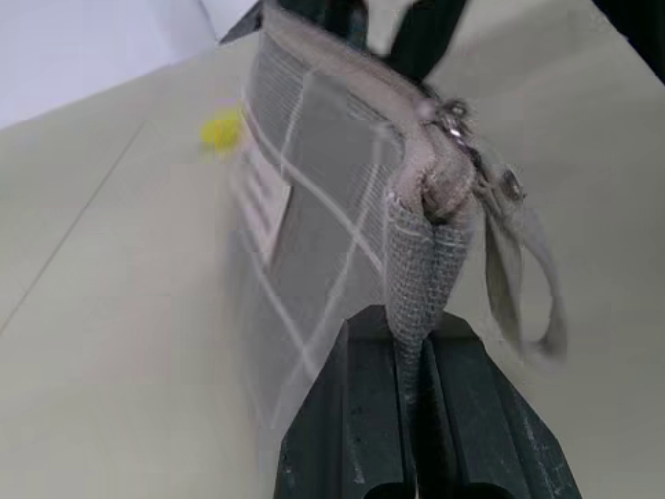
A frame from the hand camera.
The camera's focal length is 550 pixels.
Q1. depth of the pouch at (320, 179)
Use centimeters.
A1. 15.2 centimetres

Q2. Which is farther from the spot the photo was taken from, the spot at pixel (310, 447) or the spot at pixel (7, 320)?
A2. the spot at pixel (7, 320)

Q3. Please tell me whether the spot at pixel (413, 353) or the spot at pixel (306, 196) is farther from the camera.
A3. the spot at pixel (306, 196)

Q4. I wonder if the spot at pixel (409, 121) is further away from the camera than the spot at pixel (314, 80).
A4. no

